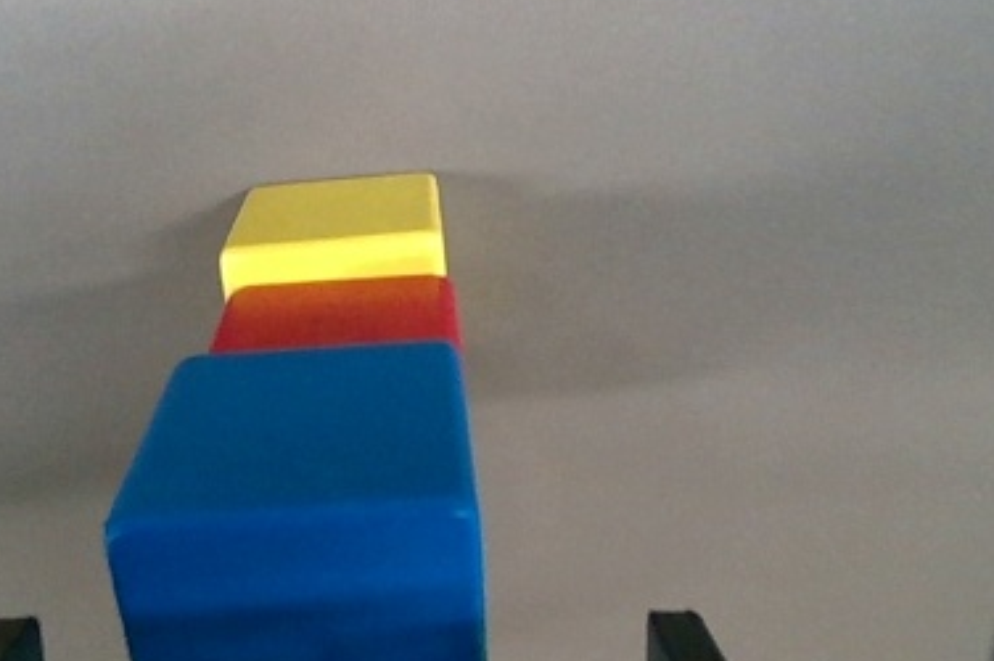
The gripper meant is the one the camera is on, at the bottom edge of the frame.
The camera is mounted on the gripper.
<question>Determine the lateral and vertical displacement of the end effector required to align it with the blue block at column 307, row 572 in the tool frame. Use cm. Use signs: + is left and down.</question>
<answer>[0.4, -2.1]</answer>
<question>How far in front of the tool tip does the red block at column 337, row 318 sit along the gripper's axis, ignoring sideways offset in cm?</question>
<answer>5.1</answer>
<question>How far must the arm move sideways so the gripper is aligned with the red block at column 337, row 318 in cm? Positive means left.</question>
<answer>0.4</answer>
<question>What's the depth to the blue block at column 307, row 572 in cm?</question>
<answer>13.7</answer>
<question>on the wrist cam picture how far up or down is the red block at column 337, row 318 from where the fingers aim
Use cm. Positive means down.</question>
<answer>-4.2</answer>
